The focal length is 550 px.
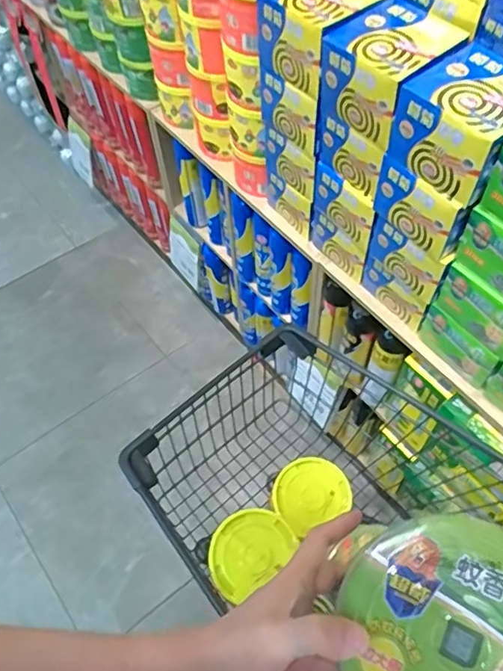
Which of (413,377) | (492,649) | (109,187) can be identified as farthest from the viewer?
(109,187)

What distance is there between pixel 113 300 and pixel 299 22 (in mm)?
1533

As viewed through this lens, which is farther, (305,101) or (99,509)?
(99,509)

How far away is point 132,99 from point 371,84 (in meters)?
0.891

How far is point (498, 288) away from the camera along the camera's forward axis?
2.374 feet

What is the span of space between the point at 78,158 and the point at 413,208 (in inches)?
66.72

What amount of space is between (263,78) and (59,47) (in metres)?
1.062

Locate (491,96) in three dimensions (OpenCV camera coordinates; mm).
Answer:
(280, -279, 633)

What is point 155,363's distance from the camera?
1913mm

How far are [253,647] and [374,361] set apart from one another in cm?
84.2

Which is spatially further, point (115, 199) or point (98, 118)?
point (115, 199)

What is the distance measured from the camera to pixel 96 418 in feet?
5.986

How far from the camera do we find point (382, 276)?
3.094 ft

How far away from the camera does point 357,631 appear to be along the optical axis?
295 millimetres

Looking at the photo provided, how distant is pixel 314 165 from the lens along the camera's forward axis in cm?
92.0

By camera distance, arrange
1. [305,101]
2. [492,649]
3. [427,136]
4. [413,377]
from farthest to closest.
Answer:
[413,377] → [305,101] → [427,136] → [492,649]

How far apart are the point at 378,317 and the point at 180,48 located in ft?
2.232

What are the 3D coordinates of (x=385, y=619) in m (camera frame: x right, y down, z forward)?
(0.076, 0.162, 0.305)

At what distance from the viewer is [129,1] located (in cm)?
116.2

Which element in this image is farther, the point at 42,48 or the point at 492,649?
the point at 42,48

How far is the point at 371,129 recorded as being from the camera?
74.9cm

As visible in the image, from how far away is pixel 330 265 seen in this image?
1.067 m

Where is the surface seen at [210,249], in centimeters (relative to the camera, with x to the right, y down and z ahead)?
(-11.8, -25.0, 158.8)
